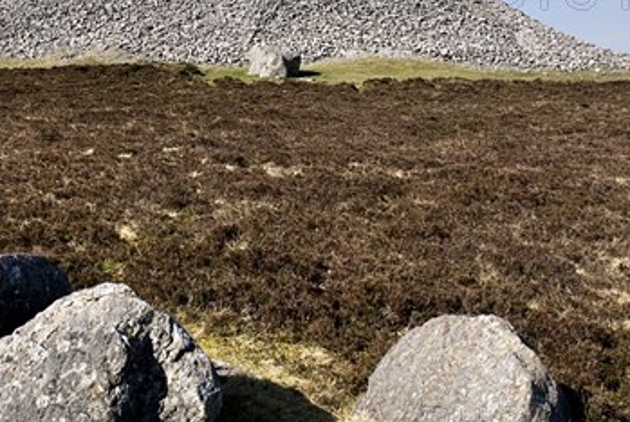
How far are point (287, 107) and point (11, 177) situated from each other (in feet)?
72.7

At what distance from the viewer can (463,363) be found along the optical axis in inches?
343

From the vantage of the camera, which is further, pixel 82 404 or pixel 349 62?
pixel 349 62

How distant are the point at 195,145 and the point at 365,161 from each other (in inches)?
270

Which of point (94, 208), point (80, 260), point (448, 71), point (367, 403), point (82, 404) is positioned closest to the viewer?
point (82, 404)

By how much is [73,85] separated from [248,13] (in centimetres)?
3619

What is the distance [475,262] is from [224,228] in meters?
5.81

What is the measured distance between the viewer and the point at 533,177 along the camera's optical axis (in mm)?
24557

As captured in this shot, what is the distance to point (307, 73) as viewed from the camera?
2354 inches

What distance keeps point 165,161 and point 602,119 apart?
88.2ft

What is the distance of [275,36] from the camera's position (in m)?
73.7

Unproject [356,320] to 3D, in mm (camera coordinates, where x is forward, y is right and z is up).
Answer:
(12353, 707, -1915)

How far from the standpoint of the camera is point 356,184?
72.7 feet

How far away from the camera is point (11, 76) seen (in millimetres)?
50670

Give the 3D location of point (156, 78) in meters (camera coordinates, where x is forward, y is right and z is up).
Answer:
(50.77, -12.01, 10.06)

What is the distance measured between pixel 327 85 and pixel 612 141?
2288cm

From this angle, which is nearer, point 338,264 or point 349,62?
point 338,264

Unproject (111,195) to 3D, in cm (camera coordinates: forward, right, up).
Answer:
(1922, -585, 44)

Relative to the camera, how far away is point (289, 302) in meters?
12.6

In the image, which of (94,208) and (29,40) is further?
(29,40)

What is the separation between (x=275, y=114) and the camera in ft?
123

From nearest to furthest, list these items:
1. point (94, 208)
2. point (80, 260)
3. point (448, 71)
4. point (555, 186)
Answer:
1. point (80, 260)
2. point (94, 208)
3. point (555, 186)
4. point (448, 71)

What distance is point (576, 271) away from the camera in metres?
15.9
